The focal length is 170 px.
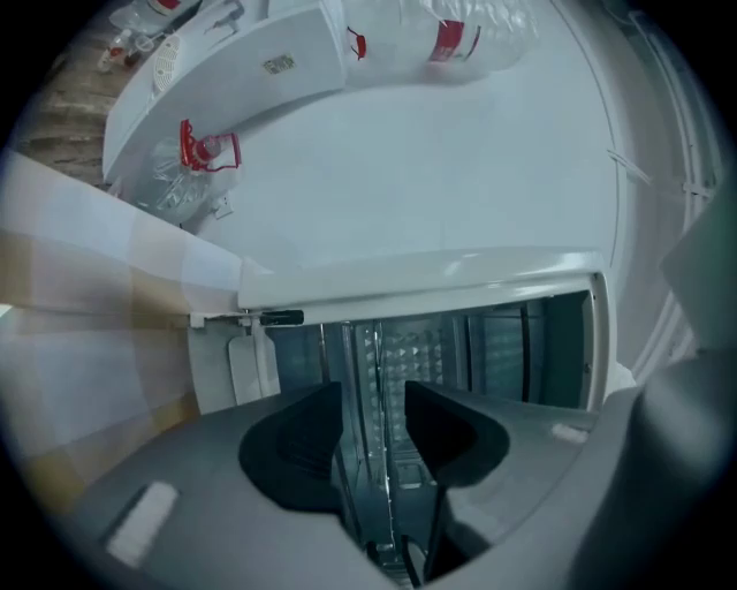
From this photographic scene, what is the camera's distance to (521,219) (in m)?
0.436

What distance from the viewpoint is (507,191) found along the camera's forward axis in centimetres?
40.8

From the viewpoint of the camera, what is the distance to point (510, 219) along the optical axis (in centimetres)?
44.0

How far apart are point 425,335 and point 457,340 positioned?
5.9 centimetres

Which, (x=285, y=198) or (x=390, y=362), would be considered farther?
(x=285, y=198)

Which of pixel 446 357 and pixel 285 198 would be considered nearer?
pixel 446 357

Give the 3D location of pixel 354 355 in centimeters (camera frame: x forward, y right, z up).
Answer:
(32.1, -3.0, -11.1)

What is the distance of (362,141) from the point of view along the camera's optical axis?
380 millimetres

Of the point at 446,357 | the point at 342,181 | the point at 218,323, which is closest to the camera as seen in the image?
the point at 218,323

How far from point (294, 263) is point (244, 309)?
45.4 cm

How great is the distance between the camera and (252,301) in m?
0.080

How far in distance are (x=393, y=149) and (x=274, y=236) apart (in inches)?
16.70

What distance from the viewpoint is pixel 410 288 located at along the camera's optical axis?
7.2cm

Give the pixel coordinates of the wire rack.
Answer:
(375, 358)

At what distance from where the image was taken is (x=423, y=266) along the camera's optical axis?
0.072m

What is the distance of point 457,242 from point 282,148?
1.950 feet

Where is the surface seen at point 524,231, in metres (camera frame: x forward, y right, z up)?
(0.449, 0.520, 0.226)

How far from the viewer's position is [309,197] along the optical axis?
43.7 cm
